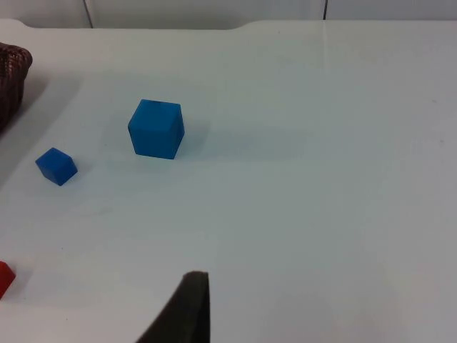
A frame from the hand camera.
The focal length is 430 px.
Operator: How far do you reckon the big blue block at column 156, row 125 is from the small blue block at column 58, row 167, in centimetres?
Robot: Roughly 12.0 centimetres.
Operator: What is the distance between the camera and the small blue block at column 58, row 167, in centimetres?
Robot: Roughly 49.8 centimetres.
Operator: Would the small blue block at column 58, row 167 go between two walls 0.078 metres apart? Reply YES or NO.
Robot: YES.
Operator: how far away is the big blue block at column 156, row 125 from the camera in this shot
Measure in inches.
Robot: Roughly 19.7 inches.
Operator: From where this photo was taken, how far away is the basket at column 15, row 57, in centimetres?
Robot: Roughly 54.6 centimetres.
